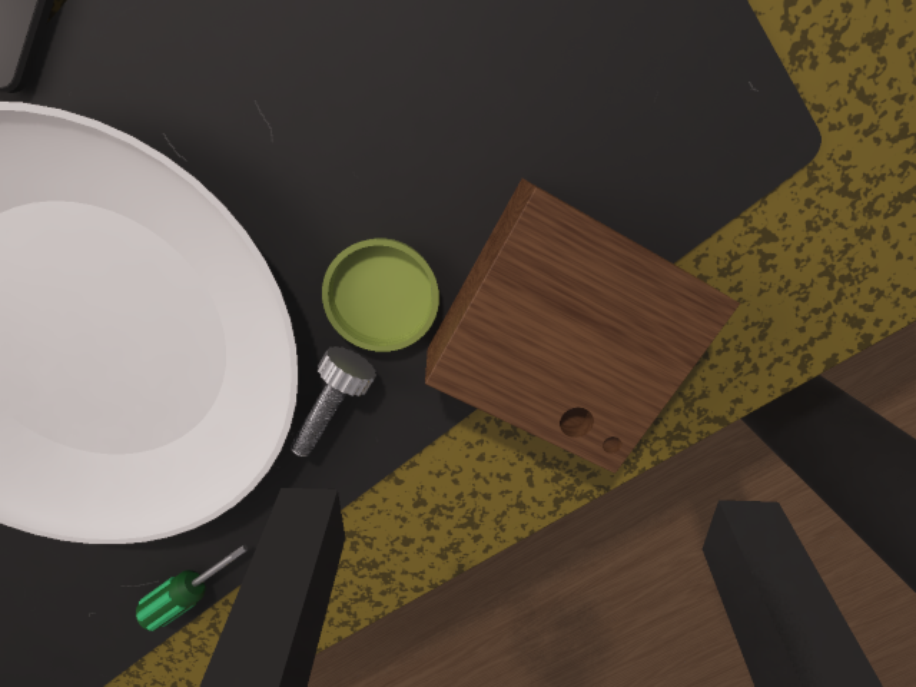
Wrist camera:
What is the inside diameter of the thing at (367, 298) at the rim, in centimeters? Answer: 5.3
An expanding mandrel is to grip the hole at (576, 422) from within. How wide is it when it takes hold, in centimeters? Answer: 1.7
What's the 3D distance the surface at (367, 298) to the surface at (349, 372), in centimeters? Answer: 4.0
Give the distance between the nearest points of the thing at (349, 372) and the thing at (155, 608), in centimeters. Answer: 7.9
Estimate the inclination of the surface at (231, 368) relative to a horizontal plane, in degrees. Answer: 20
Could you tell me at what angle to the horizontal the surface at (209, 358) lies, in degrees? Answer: 0
